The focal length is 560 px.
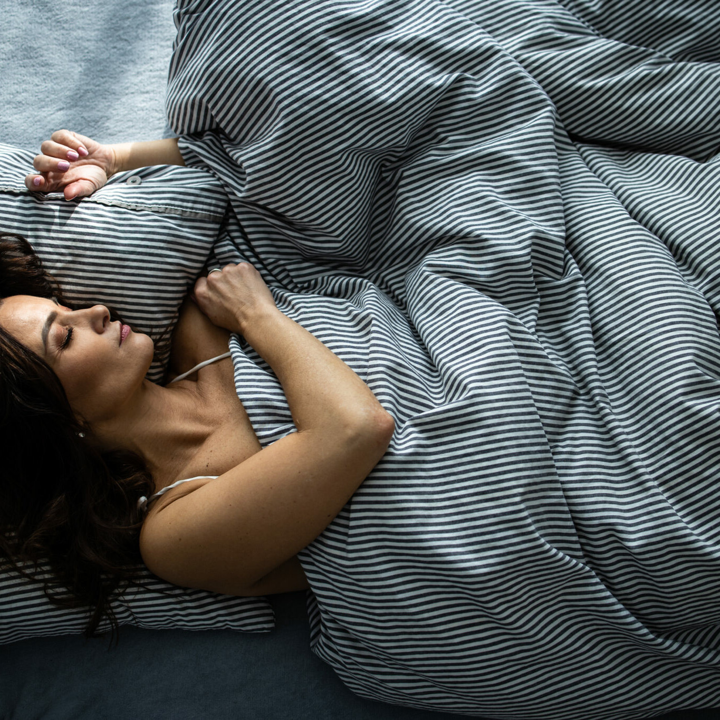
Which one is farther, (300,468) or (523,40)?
(523,40)

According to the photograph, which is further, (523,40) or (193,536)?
(523,40)

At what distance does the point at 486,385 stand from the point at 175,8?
0.94 metres

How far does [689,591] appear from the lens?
2.81 ft

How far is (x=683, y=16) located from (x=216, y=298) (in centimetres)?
113

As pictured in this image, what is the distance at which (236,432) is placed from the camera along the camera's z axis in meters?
1.01

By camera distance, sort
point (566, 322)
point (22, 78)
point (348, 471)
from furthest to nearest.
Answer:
point (22, 78) > point (566, 322) > point (348, 471)

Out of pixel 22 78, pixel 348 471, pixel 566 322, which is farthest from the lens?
pixel 22 78

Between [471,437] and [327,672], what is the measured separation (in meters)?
0.53

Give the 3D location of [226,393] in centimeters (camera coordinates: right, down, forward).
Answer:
(-25, 6, 106)

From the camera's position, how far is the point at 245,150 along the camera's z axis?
1056 mm

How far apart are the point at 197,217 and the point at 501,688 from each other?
0.99 metres

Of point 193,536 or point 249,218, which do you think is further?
point 249,218

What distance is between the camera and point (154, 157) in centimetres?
120

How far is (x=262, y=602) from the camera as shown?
1.06 m

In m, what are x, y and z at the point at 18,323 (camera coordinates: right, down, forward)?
(-0.55, -0.06, 0.90)

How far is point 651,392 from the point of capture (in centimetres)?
90

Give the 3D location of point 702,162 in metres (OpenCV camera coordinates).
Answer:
(0.69, -0.40, 1.14)

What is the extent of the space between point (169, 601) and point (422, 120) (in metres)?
1.01

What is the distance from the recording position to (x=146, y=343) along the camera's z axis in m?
0.97

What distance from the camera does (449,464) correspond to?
0.87 m

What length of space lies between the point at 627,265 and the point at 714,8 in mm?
654

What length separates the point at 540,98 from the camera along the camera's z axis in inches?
43.1
